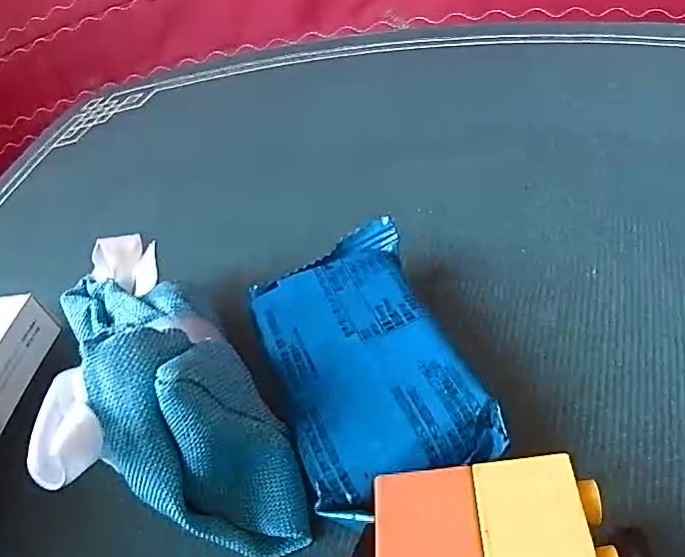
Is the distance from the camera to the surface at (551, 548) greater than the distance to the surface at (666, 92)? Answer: No
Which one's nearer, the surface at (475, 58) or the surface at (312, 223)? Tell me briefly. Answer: The surface at (312, 223) is nearer.
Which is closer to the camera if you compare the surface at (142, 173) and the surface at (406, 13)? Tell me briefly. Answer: The surface at (142, 173) is in front.
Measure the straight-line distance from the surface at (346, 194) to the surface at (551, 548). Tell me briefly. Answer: My estimate is 19.1 cm.
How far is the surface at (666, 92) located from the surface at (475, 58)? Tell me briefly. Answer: My estimate is 11.3 cm.
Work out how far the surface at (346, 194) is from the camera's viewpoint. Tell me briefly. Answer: 26.0 cm, roughly.
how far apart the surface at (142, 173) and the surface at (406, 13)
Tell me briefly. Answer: Roughly 27.0 cm in a straight line.
